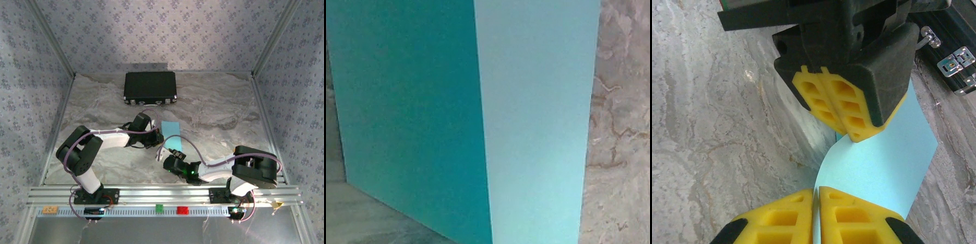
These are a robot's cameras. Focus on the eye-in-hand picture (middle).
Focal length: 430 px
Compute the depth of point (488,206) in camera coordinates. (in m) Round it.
Around 0.08 m.

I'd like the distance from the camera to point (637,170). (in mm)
Around 226 mm.

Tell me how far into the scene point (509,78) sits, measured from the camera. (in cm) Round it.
Around 7 cm.

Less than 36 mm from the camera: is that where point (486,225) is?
Nope.

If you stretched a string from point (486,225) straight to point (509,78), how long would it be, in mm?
Around 27 mm.

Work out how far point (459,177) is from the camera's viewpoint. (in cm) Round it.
Around 8 cm.

